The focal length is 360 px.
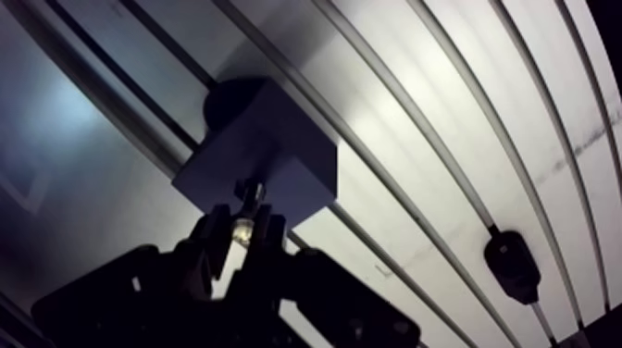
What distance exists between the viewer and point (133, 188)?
289 mm

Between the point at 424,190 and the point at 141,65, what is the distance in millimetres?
248

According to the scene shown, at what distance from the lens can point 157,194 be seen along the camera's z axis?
0.953 ft

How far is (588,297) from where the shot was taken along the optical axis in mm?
345

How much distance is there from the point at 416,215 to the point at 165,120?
0.230m

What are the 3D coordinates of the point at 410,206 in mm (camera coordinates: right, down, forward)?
(90, 20, 301)

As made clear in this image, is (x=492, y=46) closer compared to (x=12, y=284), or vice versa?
(x=492, y=46)

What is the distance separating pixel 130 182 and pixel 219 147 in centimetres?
14.1

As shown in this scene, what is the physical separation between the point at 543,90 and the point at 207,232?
26.5 centimetres

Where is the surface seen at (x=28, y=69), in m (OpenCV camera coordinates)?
(-0.249, -0.102, 0.232)

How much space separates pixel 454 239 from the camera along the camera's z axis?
306mm

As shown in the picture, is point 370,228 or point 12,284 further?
point 12,284

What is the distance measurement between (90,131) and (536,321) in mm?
550

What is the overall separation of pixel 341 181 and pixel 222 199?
0.105 m

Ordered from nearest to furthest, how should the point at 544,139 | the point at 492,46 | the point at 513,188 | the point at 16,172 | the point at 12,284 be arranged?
the point at 492,46 < the point at 544,139 < the point at 513,188 < the point at 16,172 < the point at 12,284

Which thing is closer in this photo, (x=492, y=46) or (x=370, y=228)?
(x=492, y=46)

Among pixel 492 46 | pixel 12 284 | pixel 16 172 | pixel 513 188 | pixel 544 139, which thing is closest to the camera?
pixel 492 46

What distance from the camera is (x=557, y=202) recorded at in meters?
0.276

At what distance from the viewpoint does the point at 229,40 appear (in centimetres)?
23.0

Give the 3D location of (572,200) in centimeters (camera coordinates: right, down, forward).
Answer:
(25.7, 1.6, 27.3)

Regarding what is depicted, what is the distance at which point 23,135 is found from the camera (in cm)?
26.8

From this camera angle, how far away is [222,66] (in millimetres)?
241

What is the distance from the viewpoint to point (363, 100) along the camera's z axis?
0.247 metres
